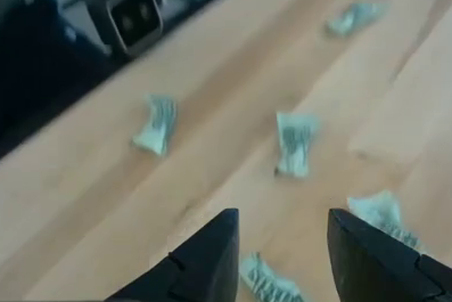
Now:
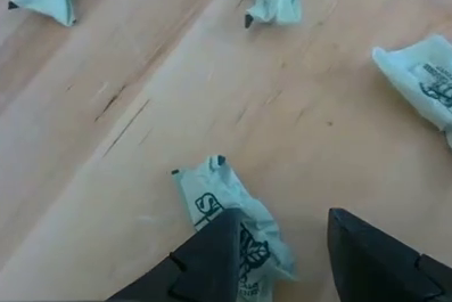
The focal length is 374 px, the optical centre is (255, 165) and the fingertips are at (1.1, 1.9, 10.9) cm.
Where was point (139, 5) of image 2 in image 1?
[207, 150]
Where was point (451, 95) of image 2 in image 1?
[391, 230]
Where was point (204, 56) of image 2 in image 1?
[246, 189]
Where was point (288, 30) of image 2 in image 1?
[299, 180]
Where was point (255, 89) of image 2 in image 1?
[277, 213]
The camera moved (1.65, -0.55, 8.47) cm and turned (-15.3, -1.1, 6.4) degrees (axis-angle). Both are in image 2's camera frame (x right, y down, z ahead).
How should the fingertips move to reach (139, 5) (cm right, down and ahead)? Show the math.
Same point in image 1: (207, 150)
Lens distortion: small
With the camera's turn undone = (207, 150) rotated by (15.3, 1.1, -6.4) degrees = (205, 52)
Shift in x = 205 − 139 = 66 px
Pixels from centre = 205 − 255 = -50 px
Depth = (focal length × move right − pixels from centre × move ahead) ÷ shift = (374 × 1.65 − (-50) × 8.47) ÷ 66 = (617.1 − (-423.5)) ÷ 66 = 1040.6 ÷ 66 = 15.8 cm
Right of the camera = (x − centre x) × depth ÷ focal length = (139 − 255) × 15.8 ÷ 374 = -4.9 cm
Down from the camera = (y − centre y) × depth ÷ focal length = (5 − 165) × 15.8 ÷ 374 = -6.8 cm
Offset = (right, down, depth) − fingertips = (-4.9, -6.8, 15.8) − (1.1, 1.9, 10.9) = (-6.0, -8.7, 4.9) cm
Between the fingers? no
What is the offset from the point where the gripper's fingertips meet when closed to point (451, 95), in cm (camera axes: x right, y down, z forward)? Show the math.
Same point in image 1: (391, 230)
Lens distortion: small
With the camera's turn undone = (391, 230) rotated by (15.3, 1.1, -6.4) degrees = (399, 114)
Shift in x = 399 − 451 = -52 px
Pixels from centre = 399 − 255 = 144 px
Depth = (focal length × move right − pixels from centre × move ahead) ÷ shift = (374 × 1.65 − 144 × 8.47) ÷ (-52) = (617.1 − 1219.68) ÷ (-52) = -602.58 ÷ (-52) = 11.6 cm
Right of the camera = (x − centre x) × depth ÷ focal length = (451 − 255) × 11.6 ÷ 374 = 6.1 cm
Down from the camera = (y − centre y) × depth ÷ focal length = (95 − 165) × 11.6 ÷ 374 = -2.2 cm
Offset = (right, down, depth) − fingertips = (6.1, -2.2, 11.6) − (1.1, 1.9, 10.9) = (5.0, -4.1, 0.7) cm
Between the fingers? no
